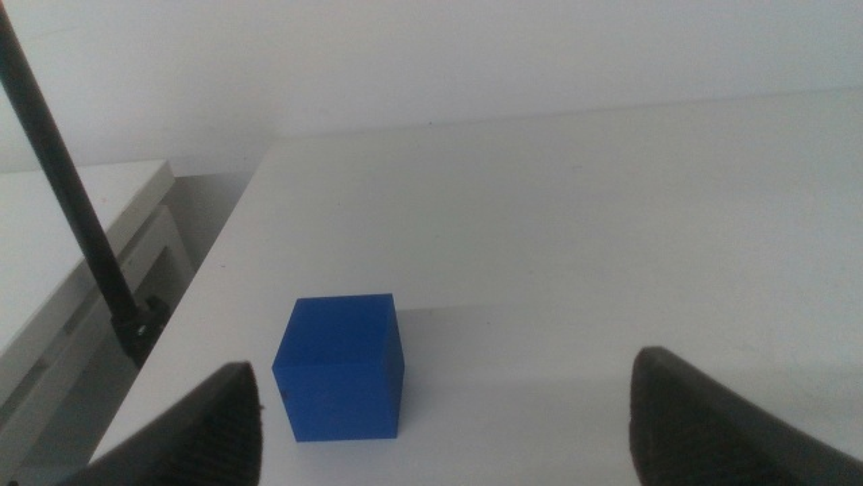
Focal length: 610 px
[request] Determine the lateral and vertical displacement of the end effector required to align it with the black rod near <19, 81> in the tool frame. Give it in metres. Round it.
[reply] The offset is 0.25 metres to the left and 0.03 metres up.
[request] Gripper pointing at the blue cube near <340, 359> with under 0.036 metres of offset from its axis?
[reply] No.
[request] Find the depth of the black rod near <19, 81>. Give it in metres. Round it.
[reply] The camera is 0.36 metres from the black rod near <19, 81>.
[request] how far in front of the tool tip is the blue cube near <340, 359>, along the approach
Give it in metres. Round it.
[reply] About 0.12 metres, forward only.
